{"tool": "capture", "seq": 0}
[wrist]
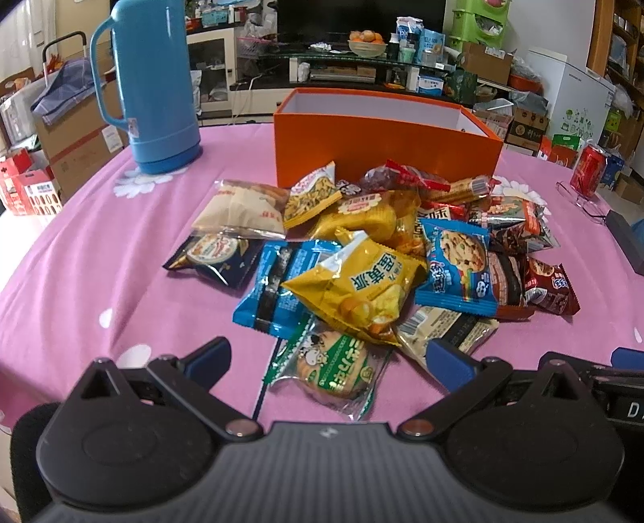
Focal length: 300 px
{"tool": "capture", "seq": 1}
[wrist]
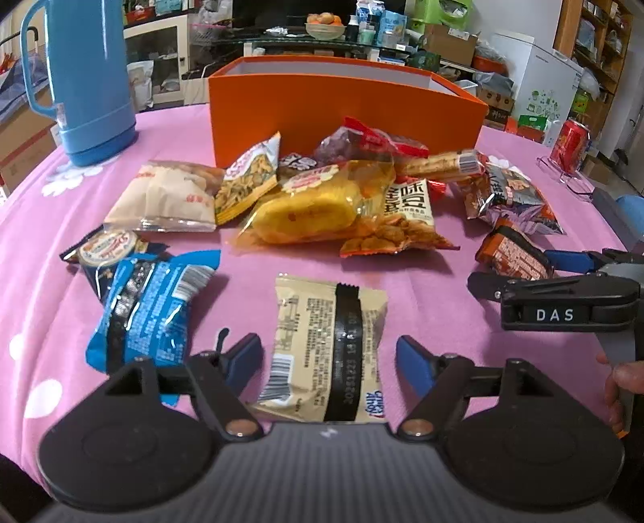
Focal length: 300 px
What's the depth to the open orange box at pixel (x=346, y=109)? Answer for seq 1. It's 25.4 cm away.
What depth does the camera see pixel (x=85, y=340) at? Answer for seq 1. The depth is 14.1 cm.
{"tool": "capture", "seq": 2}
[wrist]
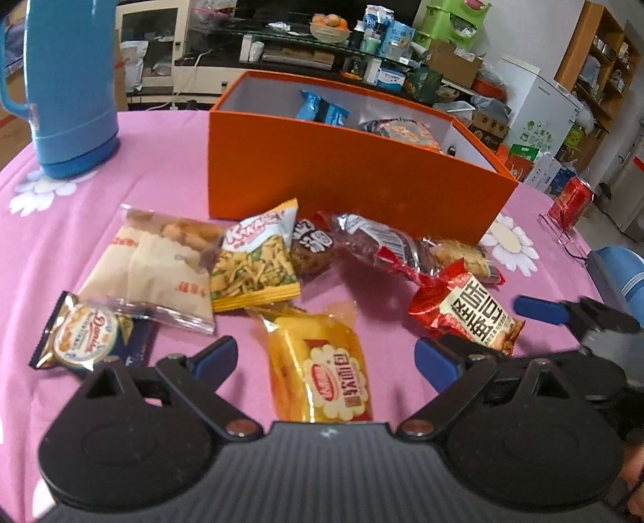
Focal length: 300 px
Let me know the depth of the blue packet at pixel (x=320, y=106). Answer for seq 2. Approximately 30.3 cm.
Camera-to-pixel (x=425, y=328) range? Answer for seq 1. Close to 18.2 cm.
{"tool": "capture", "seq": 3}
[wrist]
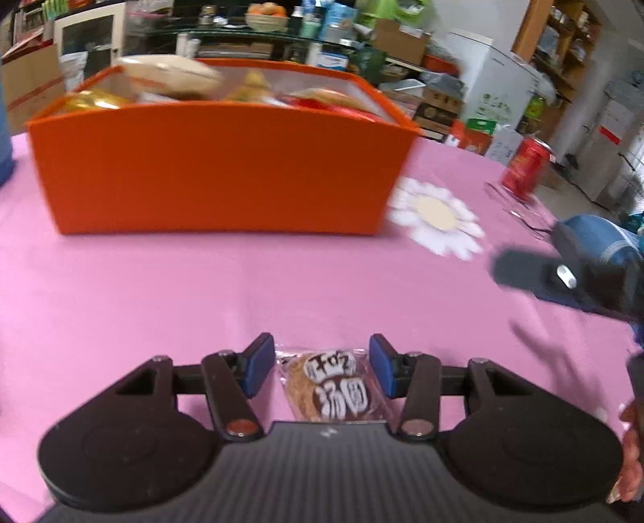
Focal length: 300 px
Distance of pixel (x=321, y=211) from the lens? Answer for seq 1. That's 18.8 cm.
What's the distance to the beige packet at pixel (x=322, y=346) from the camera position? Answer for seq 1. 13.6 cm, roughly.
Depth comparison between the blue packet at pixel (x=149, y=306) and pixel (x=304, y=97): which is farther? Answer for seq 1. The farther one is pixel (x=304, y=97).
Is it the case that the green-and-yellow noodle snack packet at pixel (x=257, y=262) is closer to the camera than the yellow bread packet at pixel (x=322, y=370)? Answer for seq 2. no
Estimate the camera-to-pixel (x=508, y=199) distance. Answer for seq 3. Estimated at 42.7 cm.
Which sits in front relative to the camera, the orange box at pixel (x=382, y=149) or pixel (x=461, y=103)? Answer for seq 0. The orange box at pixel (x=382, y=149) is closest.
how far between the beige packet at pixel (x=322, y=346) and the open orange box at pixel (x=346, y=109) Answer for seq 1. 22.1 cm
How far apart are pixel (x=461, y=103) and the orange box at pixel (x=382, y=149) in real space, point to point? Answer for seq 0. roughly 145.0 cm
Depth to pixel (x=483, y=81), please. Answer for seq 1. Roughly 131.0 cm.
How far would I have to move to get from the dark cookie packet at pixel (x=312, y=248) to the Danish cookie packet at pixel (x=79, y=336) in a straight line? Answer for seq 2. Just about 17.4 cm.
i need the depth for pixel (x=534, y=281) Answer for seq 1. Somewhere near 14.4 cm.
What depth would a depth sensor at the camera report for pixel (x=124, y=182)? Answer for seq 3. About 16.0 cm.
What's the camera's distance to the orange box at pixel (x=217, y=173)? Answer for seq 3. Around 17.7 cm.
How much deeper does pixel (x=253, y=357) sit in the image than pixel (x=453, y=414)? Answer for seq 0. Just about 14.8 cm.
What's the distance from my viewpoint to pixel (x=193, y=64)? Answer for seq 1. Approximately 125.7 cm.
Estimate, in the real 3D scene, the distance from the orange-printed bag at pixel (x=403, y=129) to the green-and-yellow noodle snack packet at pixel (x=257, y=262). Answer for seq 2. Straight line: 23.8 cm.
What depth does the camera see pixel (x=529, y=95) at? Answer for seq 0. Pixel (x=529, y=95) sits about 125.5 cm away.
